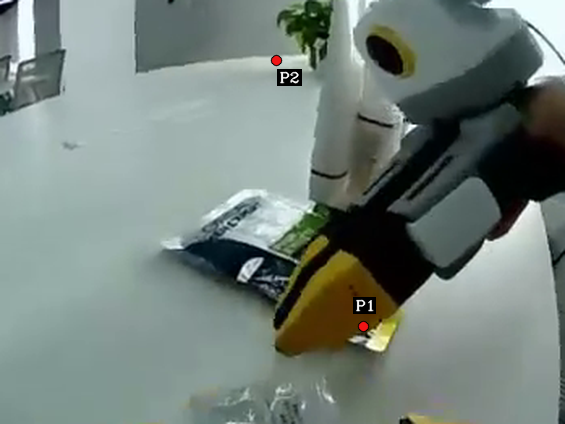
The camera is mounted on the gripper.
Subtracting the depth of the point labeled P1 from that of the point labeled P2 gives one hundred twenty-three centimetres.
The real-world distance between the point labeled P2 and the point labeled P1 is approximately one hundred forty centimetres.
